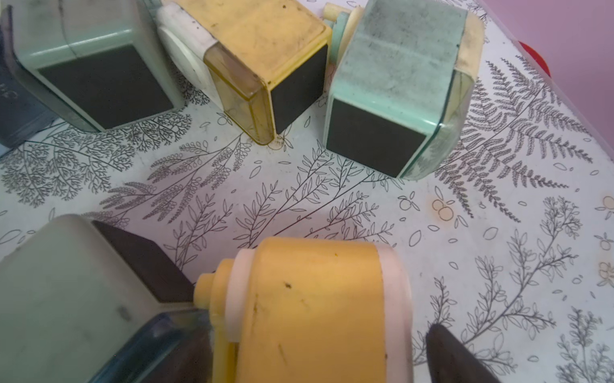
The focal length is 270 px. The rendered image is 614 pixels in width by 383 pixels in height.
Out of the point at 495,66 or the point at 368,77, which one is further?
the point at 495,66

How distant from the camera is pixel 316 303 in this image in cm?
9.8

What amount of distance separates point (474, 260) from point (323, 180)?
96 millimetres

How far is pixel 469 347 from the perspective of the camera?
13.5 centimetres

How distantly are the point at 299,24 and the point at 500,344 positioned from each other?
0.19m

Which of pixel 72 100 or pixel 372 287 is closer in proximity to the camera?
pixel 372 287

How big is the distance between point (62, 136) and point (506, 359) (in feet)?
0.90

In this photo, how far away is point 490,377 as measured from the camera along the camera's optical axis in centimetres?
6.9

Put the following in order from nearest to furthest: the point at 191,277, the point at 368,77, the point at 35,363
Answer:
the point at 35,363
the point at 368,77
the point at 191,277

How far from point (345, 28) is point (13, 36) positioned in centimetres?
15.1

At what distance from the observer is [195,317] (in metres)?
0.10

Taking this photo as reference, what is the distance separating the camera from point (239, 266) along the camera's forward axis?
4.24 inches

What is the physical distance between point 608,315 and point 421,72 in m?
0.16

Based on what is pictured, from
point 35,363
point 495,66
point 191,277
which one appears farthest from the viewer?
point 495,66

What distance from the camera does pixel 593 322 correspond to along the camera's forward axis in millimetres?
139

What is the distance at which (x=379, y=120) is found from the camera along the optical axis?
12.2 cm

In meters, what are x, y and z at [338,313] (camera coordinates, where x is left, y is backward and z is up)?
(-0.011, -0.097, -0.041)

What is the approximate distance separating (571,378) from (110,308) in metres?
0.21

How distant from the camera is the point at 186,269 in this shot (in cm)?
14.5

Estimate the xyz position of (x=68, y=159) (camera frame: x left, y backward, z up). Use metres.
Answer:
(0.140, -0.164, 0.018)

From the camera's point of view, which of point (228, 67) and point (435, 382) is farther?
point (228, 67)

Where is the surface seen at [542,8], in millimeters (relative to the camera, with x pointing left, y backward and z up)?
(-207, -228, 150)

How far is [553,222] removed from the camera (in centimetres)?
15.7
